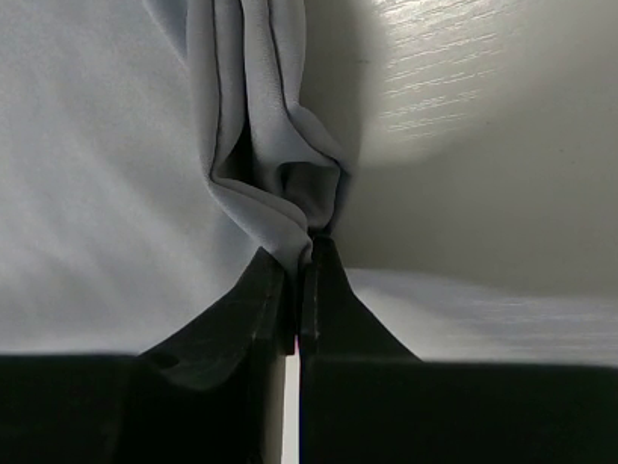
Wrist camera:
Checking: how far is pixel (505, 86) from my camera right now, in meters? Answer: Approximately 0.102 meters.
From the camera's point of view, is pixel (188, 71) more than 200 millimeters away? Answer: no
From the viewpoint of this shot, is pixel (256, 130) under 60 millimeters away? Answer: no
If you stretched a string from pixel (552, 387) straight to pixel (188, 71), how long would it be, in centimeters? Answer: Around 12.1 centimeters, point to point.
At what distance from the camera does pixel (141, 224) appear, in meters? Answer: Estimated at 0.182 meters.
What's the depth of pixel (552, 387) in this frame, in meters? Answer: 0.033 meters from the camera.
